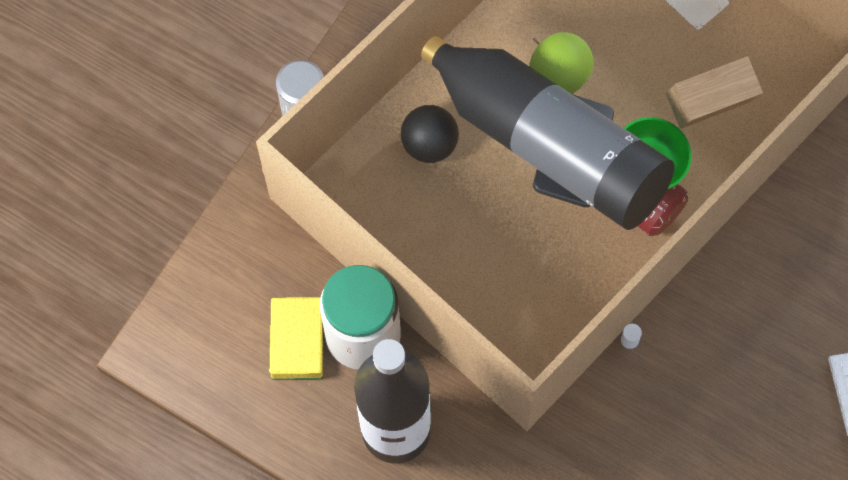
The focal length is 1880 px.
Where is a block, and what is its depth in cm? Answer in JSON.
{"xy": [714, 92], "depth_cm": 203.2}
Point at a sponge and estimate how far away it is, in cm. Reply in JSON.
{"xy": [296, 339], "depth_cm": 207.7}
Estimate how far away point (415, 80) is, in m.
2.209
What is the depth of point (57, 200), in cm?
291.4
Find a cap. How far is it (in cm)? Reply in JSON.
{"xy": [631, 336], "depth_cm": 207.5}
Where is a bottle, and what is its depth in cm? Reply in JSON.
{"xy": [393, 403], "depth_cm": 186.2}
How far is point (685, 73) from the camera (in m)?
2.209
